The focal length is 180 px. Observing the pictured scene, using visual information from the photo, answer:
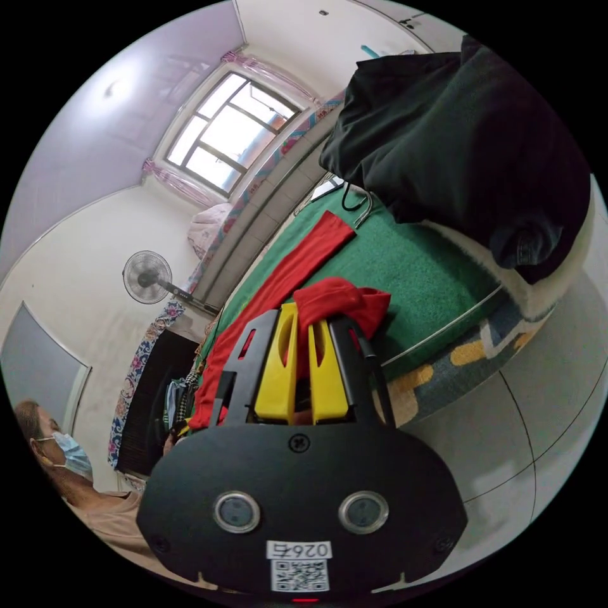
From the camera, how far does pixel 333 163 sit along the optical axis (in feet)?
0.791

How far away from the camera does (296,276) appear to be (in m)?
0.437

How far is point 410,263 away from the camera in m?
0.207

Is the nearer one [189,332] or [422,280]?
[422,280]

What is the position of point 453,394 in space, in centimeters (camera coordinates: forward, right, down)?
(11.9, 13.6, 8.0)

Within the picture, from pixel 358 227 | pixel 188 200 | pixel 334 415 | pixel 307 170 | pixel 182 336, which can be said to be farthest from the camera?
pixel 188 200

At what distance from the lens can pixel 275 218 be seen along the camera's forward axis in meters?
1.360

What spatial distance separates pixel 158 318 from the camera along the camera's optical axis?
1350mm

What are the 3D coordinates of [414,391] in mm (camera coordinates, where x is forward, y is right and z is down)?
(152, 111, 85)

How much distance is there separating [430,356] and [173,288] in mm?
1796

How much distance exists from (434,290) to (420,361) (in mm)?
79

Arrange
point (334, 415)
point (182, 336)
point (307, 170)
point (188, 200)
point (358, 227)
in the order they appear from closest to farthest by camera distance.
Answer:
point (334, 415) → point (358, 227) → point (307, 170) → point (182, 336) → point (188, 200)

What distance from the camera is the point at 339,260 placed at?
33.9cm

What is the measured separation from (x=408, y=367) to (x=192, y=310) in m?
2.157

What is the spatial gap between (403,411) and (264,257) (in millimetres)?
808

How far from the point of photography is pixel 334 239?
378 mm

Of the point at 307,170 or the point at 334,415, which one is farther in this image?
the point at 307,170

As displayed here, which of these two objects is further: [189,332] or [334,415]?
[189,332]

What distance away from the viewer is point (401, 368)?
0.168 metres

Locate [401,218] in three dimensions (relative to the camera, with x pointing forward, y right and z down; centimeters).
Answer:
(20.0, 12.6, -12.0)

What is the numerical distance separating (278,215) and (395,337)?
1447 mm

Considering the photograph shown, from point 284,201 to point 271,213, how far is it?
0.457 ft

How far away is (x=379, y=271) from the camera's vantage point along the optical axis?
0.245 meters
